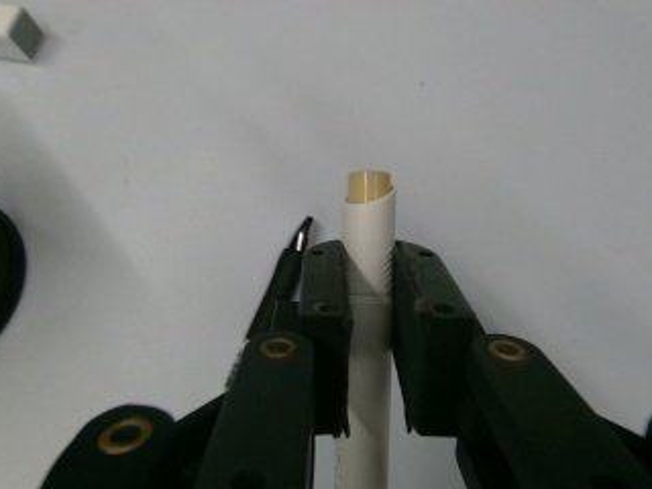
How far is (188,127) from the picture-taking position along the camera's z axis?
0.208 m

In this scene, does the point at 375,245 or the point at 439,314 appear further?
the point at 375,245

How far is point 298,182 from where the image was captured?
195mm

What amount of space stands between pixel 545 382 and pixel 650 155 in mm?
178

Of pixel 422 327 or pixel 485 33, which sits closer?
pixel 422 327

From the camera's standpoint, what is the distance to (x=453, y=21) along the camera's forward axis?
220 mm

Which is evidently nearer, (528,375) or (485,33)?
(528,375)

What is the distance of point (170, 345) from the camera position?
0.175 metres

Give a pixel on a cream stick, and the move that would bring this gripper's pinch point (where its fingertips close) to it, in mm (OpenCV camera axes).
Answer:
(369, 306), offset (1, 7, -16)

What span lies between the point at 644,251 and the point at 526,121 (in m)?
0.073

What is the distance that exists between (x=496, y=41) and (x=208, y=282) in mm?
176

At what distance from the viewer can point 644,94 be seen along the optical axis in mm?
200

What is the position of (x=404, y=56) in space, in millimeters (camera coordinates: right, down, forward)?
(38, -91, 214)

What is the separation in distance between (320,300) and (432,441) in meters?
0.109

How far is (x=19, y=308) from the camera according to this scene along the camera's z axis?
0.603 feet

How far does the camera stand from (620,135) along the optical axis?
19.4 cm

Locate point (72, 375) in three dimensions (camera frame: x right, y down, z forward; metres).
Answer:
(-0.100, 0.052, 0.174)

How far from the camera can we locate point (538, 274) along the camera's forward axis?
176mm
